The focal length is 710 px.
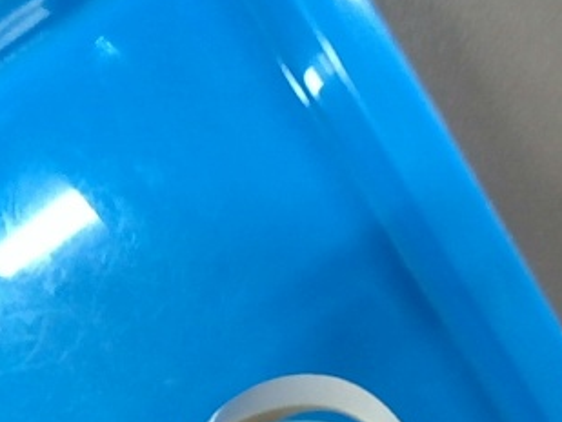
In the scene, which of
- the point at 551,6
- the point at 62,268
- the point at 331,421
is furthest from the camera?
the point at 62,268

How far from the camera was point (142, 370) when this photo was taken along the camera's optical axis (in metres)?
0.200

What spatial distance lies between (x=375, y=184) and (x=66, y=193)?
82mm

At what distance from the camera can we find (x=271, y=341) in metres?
0.194

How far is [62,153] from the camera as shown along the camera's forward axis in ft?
0.627

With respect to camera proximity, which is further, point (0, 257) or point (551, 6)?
point (0, 257)

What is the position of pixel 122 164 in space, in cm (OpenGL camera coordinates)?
(-4.1, 1.2, -19.0)

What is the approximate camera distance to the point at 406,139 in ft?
0.502

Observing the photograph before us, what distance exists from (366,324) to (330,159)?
46 millimetres

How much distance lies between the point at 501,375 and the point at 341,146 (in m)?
0.074

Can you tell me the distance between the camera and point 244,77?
18.3 cm

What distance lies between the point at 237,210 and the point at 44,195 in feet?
0.169

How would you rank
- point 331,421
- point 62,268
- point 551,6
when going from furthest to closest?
point 62,268 > point 551,6 > point 331,421

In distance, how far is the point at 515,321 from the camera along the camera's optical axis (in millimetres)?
156

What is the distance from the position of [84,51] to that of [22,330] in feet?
0.256

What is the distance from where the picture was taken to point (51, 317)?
0.200 m

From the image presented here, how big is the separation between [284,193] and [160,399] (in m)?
0.069

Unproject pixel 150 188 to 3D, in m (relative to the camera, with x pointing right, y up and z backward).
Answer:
(-0.034, 0.006, -0.190)

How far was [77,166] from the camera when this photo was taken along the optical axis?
19.1cm

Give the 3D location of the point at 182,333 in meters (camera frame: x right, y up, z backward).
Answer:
(-0.027, -0.034, -0.197)

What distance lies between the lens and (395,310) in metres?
0.189

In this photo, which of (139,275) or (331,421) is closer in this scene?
(331,421)

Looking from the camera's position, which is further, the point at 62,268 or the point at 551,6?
the point at 62,268
